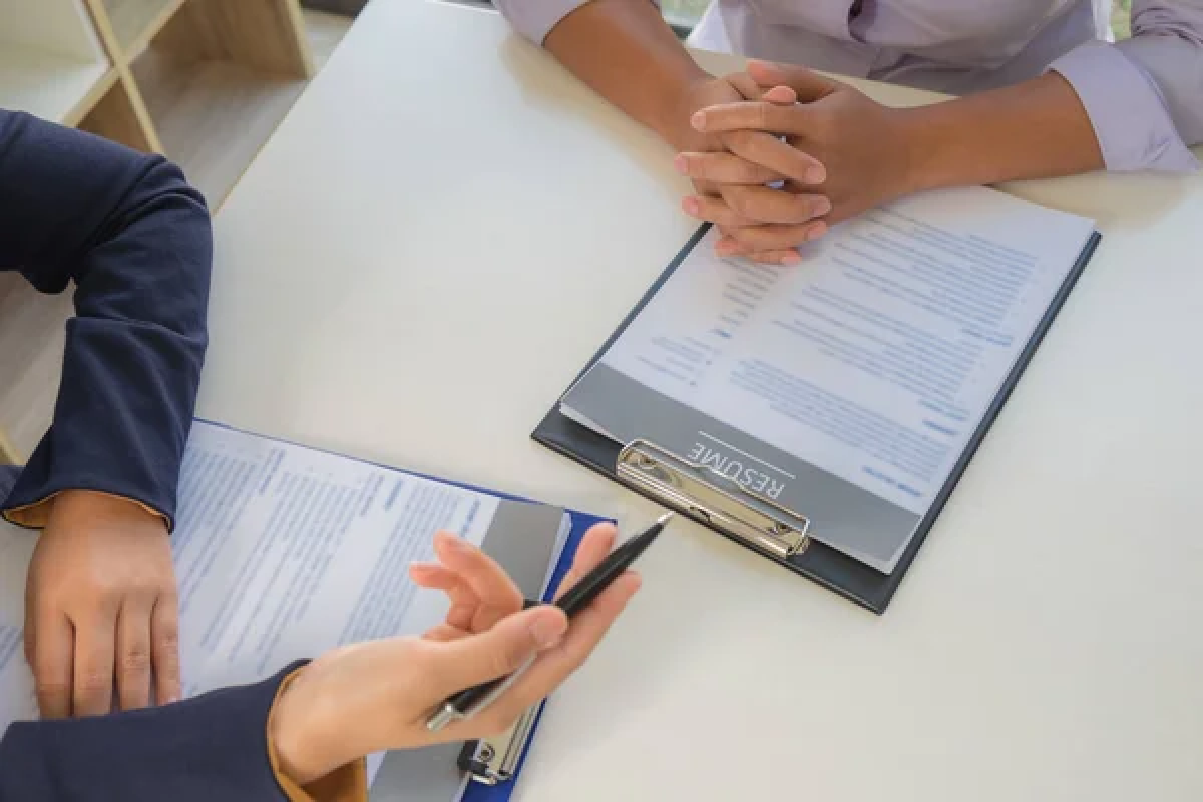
<question>In the real world, how wide is the black clipboard seen at (813, 554) (cm)? Leave out the unit.</question>
<answer>23.2</answer>
<question>Determine the length of the black pen seen at (570, 610). In cm, please. Leave out the unit.</question>
<answer>14.6</answer>
<question>Along its longest axis, how long is the metal clipboard clip seen at (712, 500) (cm)? Leave out the unit.</question>
<answer>11.4</answer>
<question>How far is the black clipboard seen at (813, 554) from me, looking through this camera (cm)? Leave out the unit.</question>
<answer>85.3</answer>
<question>Which of these is closer to the viewer: the metal clipboard clip seen at (712, 500) or the black pen seen at (570, 610)?</question>
<answer>black pen</answer>
